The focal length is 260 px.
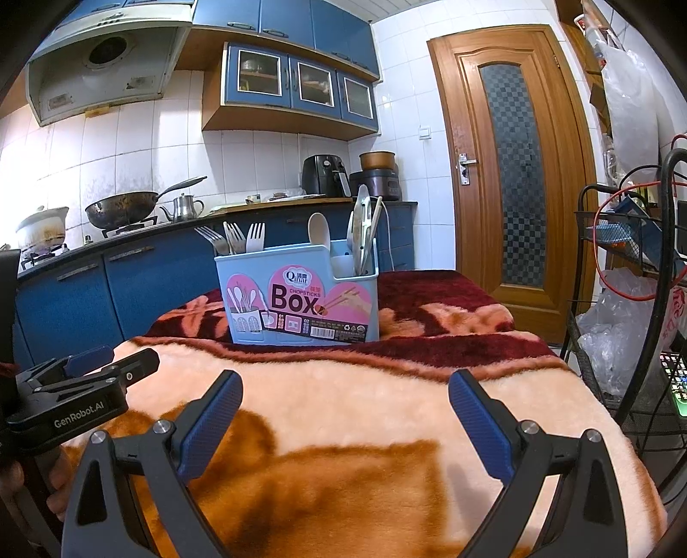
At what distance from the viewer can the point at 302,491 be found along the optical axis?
0.11m

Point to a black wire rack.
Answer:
(623, 279)

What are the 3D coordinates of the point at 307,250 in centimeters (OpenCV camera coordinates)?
(-3.7, -4.8, 26.1)

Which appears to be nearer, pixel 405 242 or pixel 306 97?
pixel 306 97

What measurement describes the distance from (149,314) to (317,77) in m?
1.46

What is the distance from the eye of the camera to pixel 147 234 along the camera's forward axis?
0.60 m

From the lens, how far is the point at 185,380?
0.23m

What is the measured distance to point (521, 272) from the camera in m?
1.18

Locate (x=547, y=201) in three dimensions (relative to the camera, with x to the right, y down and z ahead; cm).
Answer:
(102.9, -49.2, 97.6)

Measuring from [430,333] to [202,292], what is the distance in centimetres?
72.8

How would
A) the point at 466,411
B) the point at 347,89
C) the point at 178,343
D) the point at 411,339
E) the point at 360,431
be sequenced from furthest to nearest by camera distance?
the point at 347,89 → the point at 178,343 → the point at 411,339 → the point at 360,431 → the point at 466,411

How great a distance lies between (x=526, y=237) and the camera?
1.11m

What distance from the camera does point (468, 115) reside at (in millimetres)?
1056

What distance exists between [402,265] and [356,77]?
132.2 cm

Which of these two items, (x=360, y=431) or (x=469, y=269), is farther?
(x=469, y=269)

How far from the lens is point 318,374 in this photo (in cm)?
23.0

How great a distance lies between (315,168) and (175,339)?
120.9cm

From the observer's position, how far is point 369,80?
4.488 feet
